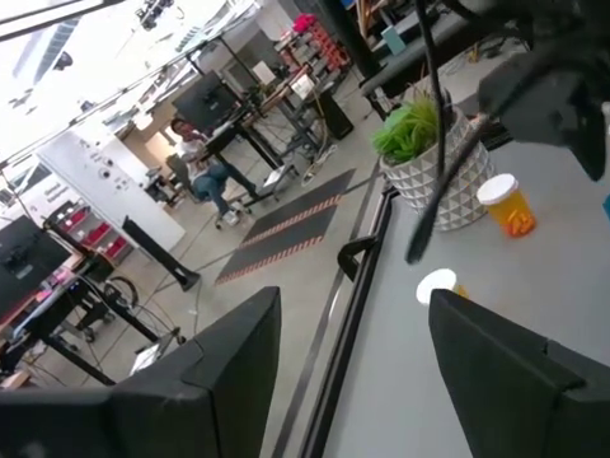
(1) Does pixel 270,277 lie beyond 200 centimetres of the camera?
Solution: Yes.
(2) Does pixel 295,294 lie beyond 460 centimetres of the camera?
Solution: No.
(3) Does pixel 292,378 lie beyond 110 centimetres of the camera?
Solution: Yes.
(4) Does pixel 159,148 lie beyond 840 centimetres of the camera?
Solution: No.
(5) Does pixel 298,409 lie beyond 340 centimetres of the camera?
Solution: No.
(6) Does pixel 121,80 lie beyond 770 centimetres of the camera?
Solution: No.
